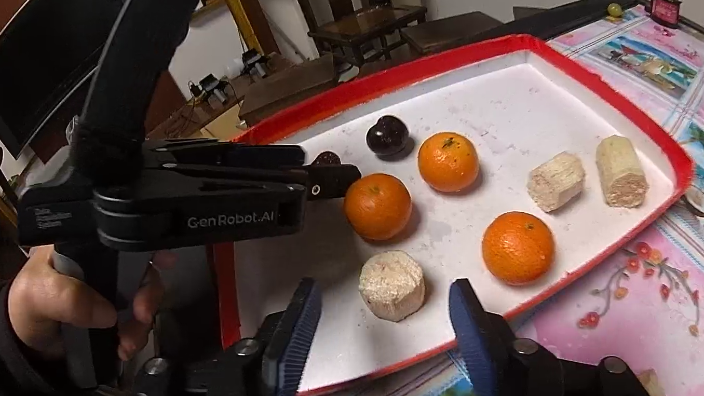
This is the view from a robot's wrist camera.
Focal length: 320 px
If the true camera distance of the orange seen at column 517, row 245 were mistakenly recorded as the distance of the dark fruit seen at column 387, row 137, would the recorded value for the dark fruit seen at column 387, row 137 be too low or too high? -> too low
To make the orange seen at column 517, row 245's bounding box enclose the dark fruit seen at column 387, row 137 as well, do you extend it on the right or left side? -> left
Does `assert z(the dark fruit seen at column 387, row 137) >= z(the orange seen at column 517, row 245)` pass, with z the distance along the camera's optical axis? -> yes
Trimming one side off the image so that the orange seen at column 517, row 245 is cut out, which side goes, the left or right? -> right
